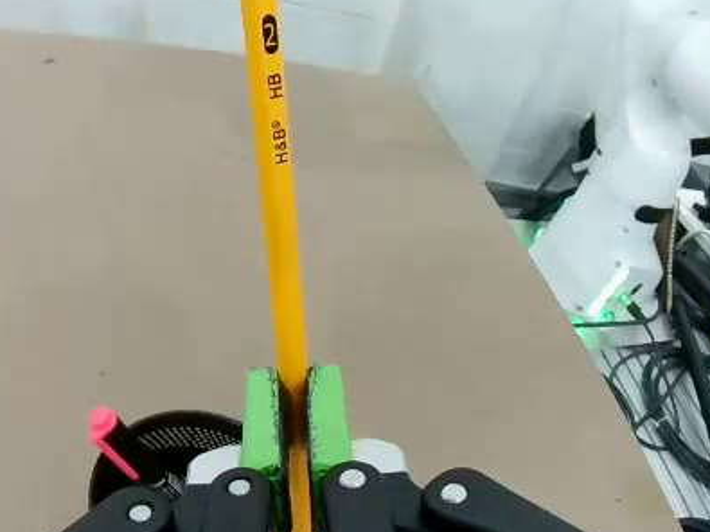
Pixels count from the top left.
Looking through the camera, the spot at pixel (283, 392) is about 14.2 centimetres away.
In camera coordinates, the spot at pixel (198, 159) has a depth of 55.1 centimetres.
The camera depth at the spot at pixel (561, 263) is 78.8 centimetres.
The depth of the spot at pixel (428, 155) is 68.6 centimetres.
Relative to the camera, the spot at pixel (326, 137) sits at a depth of 64.4 centimetres.
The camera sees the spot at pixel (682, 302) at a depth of 84.9 centimetres.
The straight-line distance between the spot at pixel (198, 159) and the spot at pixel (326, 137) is 14.7 centimetres.
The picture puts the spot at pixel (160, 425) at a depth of 24.9 centimetres.
